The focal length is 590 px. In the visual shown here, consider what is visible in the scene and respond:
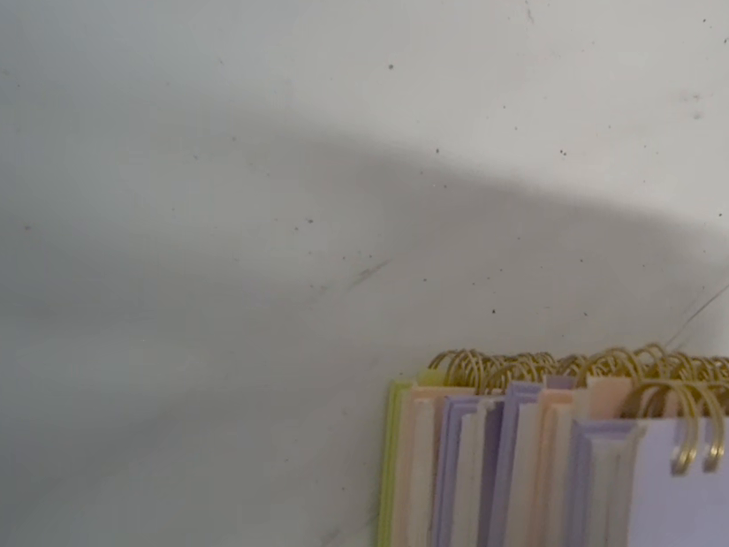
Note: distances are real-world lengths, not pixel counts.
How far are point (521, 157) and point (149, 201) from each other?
100 mm

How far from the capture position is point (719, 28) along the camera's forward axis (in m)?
0.228

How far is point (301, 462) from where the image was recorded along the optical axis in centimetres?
14.3

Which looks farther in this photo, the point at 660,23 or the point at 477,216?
the point at 660,23

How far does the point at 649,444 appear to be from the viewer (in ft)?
0.254

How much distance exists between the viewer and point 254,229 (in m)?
0.143

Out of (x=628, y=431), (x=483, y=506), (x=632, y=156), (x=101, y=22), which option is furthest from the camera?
(x=632, y=156)

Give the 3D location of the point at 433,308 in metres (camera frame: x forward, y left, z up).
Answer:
(0.160, -0.020, -0.009)

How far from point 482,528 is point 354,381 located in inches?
1.94

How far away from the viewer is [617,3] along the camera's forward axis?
200 mm

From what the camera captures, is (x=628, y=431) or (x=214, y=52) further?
(x=214, y=52)

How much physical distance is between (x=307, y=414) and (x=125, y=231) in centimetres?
5.2

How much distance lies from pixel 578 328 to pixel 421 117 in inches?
3.11

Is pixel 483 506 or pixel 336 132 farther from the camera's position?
pixel 336 132

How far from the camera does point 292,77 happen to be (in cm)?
14.9

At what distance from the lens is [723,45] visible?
8.99 inches

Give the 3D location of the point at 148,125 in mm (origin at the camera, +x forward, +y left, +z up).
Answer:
(136, 41, 28)

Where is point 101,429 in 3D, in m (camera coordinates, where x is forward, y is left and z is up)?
(0.129, 0.047, -0.028)

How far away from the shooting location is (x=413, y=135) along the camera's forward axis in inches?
6.35

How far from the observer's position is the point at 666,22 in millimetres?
212

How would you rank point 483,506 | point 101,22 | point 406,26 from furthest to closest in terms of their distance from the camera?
1. point 406,26
2. point 101,22
3. point 483,506

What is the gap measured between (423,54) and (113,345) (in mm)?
100

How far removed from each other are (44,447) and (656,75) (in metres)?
0.211
